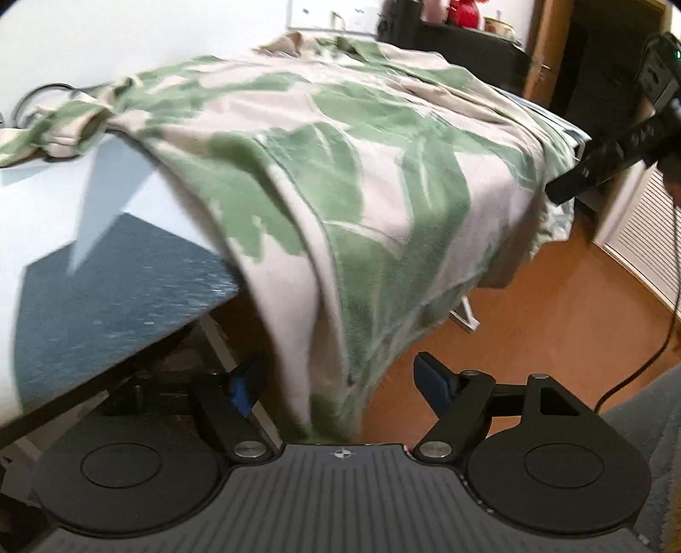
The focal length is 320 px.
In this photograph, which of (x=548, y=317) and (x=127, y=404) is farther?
(x=548, y=317)

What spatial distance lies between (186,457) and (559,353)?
1.241 m

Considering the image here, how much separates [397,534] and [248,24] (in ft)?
2.579

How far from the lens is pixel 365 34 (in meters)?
0.670

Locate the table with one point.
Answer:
[106,272]

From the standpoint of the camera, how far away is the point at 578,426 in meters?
0.056

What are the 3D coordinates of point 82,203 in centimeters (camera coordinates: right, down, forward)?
(-13.0, -4.0, 11.7)

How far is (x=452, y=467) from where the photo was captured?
5.4cm

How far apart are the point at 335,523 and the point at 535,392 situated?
2.77 inches

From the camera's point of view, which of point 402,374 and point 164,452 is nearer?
point 164,452

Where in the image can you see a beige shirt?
(340,179)

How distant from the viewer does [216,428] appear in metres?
0.067

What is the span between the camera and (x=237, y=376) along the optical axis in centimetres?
9.9

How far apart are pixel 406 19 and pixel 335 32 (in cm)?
18.5

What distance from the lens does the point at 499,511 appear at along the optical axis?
0.039 meters

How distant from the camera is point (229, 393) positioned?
0.089 metres

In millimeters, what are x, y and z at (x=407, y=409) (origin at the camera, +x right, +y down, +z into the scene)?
(168, 322, 748)

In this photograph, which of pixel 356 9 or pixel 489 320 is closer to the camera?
pixel 356 9

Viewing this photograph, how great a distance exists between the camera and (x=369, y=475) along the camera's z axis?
0.053 metres
